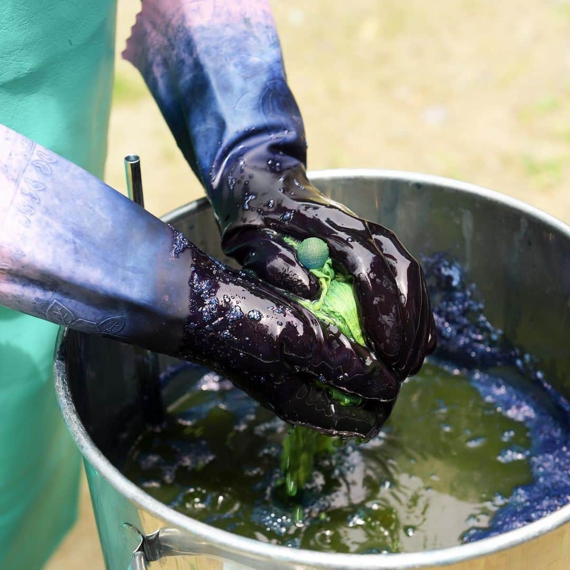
1. What's the depth to the metal rod in bucket @ column 145, row 355? Measure in mm.
963
